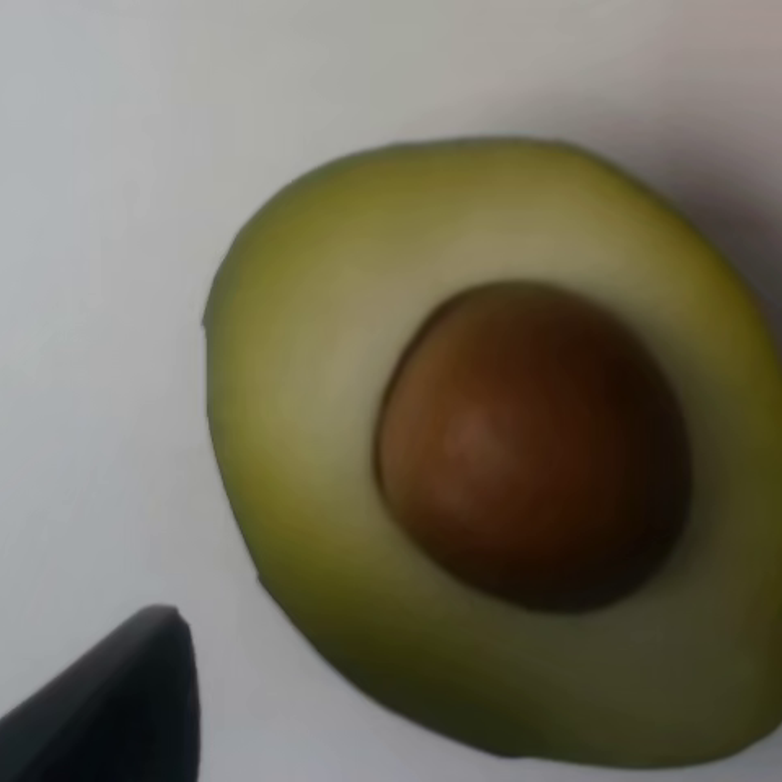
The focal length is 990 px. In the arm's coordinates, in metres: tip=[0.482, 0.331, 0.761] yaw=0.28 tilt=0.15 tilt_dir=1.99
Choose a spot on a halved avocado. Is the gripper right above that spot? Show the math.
Halved avocado: pixel (675, 672)
Where the gripper would land: (510, 636)
Offset right in the image ≈ 0.020 m
Offset up in the image ≈ -0.005 m
Image right, in the arm's axes = (cos(yaw), sin(yaw)) = (cos(0.28), sin(0.28)) = (0.961, 0.276)
Image up, in the arm's axes = (-sin(yaw), cos(yaw)) = (-0.276, 0.961)
Move = offset right × image right + offset up × image up = 0.020 × (0.961, 0.276) + (-0.005) × (-0.276, 0.961) = (0.021, 0.001) m
Goal = tip + move = (0.482, 0.331) + (0.021, 0.001) = (0.503, 0.332) m
Distance to move = √(0.021² + 0.001²) = 0.021 m
Lined up (within 0.02 m)? 0.021 ≥ 0.02, so no
